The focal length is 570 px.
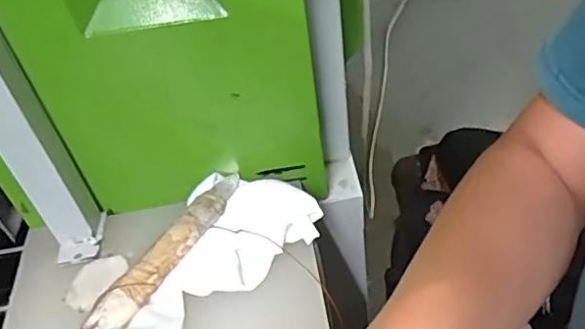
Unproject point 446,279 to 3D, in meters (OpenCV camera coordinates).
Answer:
(0.079, 0.059, 0.290)

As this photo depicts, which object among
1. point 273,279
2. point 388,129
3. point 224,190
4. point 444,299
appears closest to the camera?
point 444,299

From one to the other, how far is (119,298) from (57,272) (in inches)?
3.00

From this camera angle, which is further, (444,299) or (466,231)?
(466,231)

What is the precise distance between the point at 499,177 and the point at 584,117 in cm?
6.3

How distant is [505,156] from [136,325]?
28.2 centimetres

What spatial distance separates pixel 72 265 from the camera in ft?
1.52

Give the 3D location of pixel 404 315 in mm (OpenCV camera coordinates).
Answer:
(55, 74, 275)

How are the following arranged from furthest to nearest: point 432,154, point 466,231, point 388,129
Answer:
point 388,129 > point 432,154 > point 466,231

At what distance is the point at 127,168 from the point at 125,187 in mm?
20

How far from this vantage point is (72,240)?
1.555 ft

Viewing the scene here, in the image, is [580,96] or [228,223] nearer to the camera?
[580,96]

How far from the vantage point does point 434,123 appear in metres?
1.67

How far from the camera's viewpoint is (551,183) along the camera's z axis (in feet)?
1.18

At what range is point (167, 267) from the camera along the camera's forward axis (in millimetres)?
433

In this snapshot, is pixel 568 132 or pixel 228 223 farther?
pixel 228 223

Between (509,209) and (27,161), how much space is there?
0.34 m

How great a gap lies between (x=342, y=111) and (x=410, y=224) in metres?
0.28

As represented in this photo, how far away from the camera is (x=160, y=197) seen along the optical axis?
1.857ft

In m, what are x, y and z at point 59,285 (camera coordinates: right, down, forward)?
(-0.178, 0.093, 0.451)

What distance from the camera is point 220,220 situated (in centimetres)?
45.8

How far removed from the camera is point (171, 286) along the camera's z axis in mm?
428

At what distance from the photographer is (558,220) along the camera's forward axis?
35.3cm
